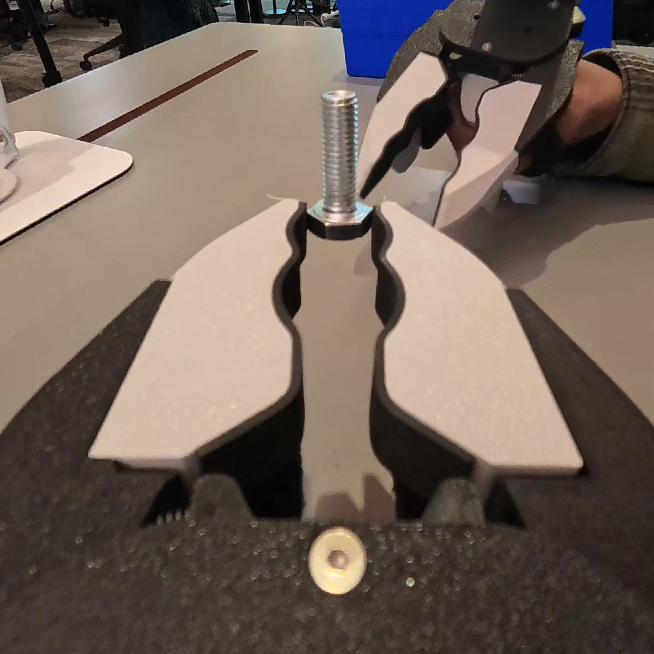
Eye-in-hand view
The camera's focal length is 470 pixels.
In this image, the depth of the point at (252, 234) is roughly 10.7 centimeters.
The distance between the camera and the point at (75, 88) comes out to 54.0 centimeters.
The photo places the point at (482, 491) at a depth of 6.7 centimeters.
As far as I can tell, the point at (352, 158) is 11.4 centimeters from the camera.
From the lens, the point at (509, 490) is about 6.5 centimeters away.
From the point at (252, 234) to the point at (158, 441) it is 5.3 centimeters.
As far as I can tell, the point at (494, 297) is 9.2 centimeters from the camera.
